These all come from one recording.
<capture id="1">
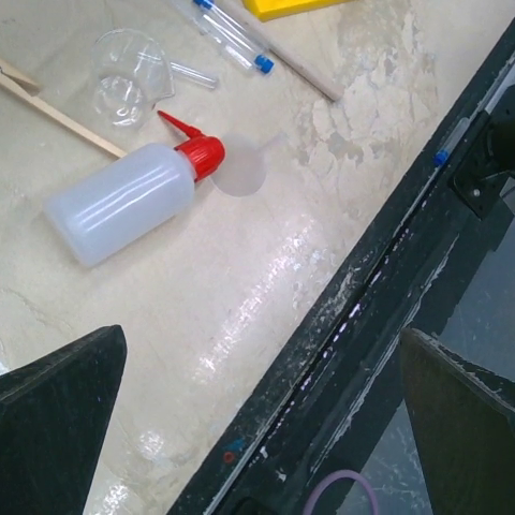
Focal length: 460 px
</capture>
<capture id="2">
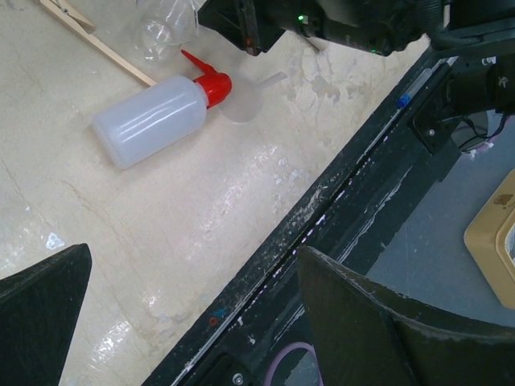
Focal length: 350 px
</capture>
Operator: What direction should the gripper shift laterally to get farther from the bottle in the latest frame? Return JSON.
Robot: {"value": "right"}
